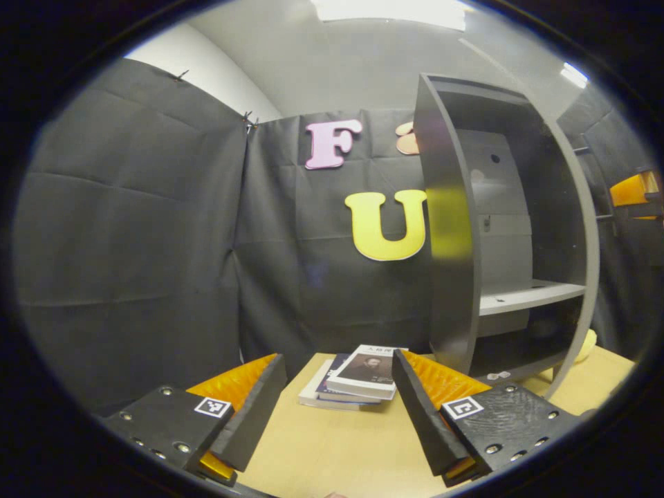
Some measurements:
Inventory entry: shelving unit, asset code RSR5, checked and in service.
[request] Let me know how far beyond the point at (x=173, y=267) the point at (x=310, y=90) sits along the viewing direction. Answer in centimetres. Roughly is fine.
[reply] 129 cm.
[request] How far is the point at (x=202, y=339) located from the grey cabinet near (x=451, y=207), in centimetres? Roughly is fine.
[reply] 94 cm.
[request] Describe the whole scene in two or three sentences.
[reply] Two dark gripper jaws with orange parts reach in from the bottom of the view over a light wood-coloured table. A small pile of books lies on the table, with a tall, open-fronted grey cabinet to the right. Black fabric hangs behind, with colourful letter shapes on it, and bright lights shine overhead.
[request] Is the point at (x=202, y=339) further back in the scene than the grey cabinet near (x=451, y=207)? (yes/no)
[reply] Yes.
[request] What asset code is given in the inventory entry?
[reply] The asset code is RSR5.
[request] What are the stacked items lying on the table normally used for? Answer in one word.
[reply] Reading
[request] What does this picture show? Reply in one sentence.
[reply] It shows a robot gripper's view of a wooden-topped table with a few books and a tall open cabinet, in front of a dark fabric backdrop.
